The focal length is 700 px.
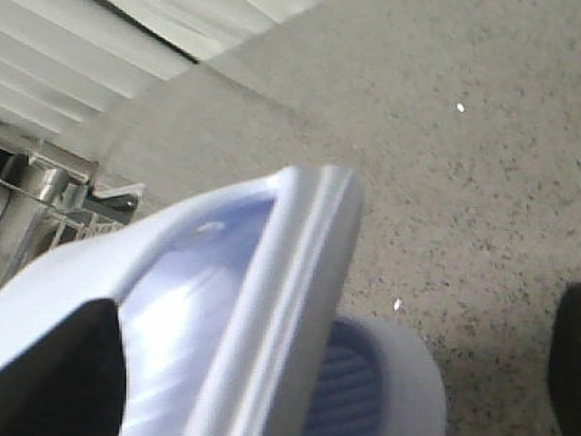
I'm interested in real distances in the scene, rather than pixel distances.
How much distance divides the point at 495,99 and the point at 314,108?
8.90 inches

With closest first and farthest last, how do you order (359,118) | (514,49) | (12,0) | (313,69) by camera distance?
(514,49) → (359,118) → (313,69) → (12,0)

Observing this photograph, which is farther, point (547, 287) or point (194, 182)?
point (194, 182)

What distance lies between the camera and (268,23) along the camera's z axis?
0.778 metres

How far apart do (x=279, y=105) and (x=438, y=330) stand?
360mm

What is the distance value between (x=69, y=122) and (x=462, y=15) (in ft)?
3.803

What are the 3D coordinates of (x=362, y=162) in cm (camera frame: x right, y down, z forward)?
(5.3, -4.0, 51.3)

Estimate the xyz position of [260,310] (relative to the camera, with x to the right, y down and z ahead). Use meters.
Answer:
(-0.005, 0.015, 0.118)

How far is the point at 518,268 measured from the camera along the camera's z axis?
35.0cm

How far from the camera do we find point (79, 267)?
173mm

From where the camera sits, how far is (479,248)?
377mm

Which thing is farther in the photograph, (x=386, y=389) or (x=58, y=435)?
(x=386, y=389)

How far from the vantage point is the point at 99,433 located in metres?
0.112

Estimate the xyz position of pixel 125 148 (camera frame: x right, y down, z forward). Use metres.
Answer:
(-0.251, -0.107, 1.088)

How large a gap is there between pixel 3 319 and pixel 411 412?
99mm

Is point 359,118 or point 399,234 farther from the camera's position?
point 359,118

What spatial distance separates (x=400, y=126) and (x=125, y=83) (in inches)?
29.97

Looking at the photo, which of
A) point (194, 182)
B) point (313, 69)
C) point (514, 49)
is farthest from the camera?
point (194, 182)

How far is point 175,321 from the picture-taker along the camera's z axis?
18.3cm

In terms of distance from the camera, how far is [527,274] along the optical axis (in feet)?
1.130

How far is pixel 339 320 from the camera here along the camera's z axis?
0.569ft

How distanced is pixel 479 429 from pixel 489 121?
7.03 inches

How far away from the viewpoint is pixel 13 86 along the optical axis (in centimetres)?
139.0
